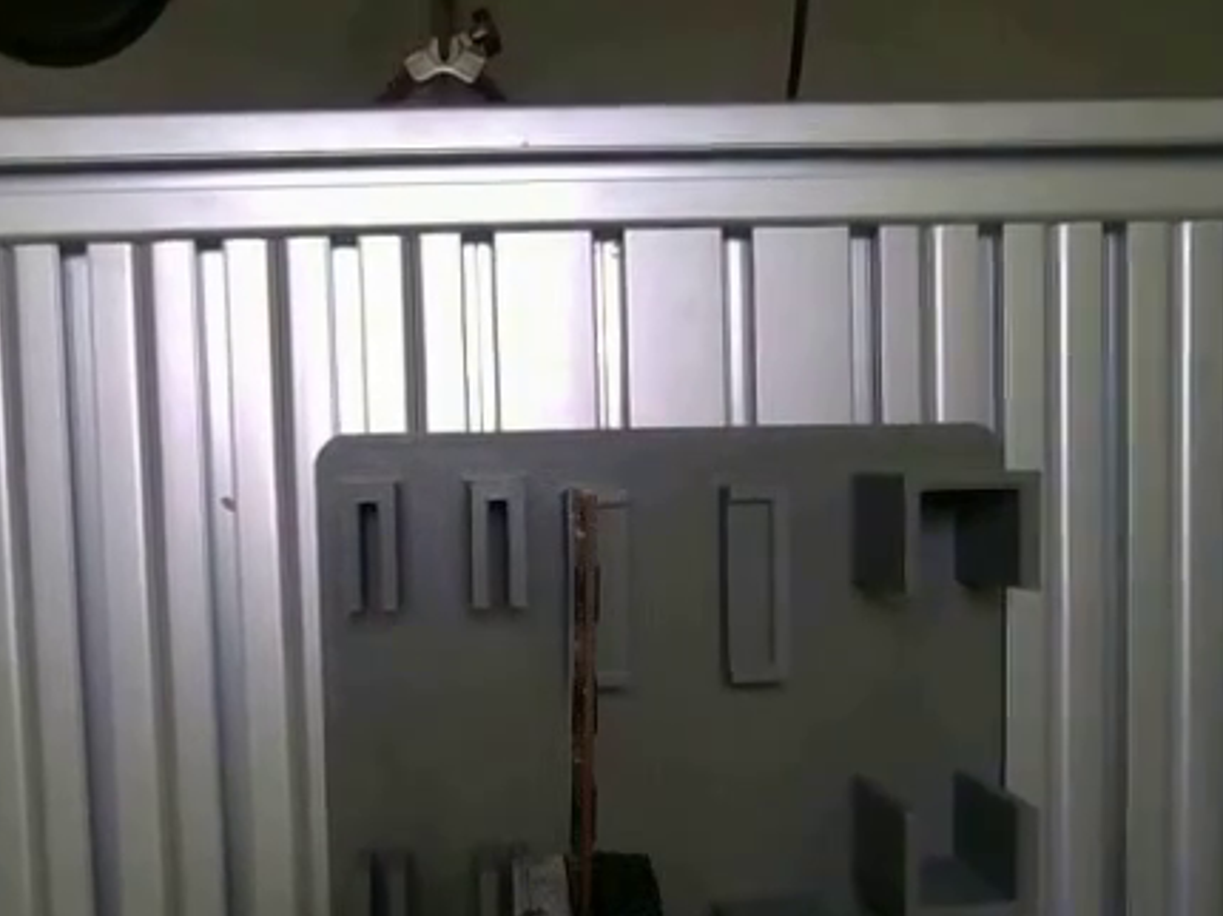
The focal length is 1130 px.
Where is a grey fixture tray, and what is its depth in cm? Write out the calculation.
Location: (803, 641)
Edges: (325, 715), (1002, 715)
Size in pixels = 1002 − 325 = 677 px
True size ≈ 20.7 cm
Distance from the camera = focal length × true size / size in pixels = 1130 × 20.7 / 677 = 34.6 cm
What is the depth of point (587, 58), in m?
1.12
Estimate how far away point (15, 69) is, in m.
1.11
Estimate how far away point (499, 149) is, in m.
0.33
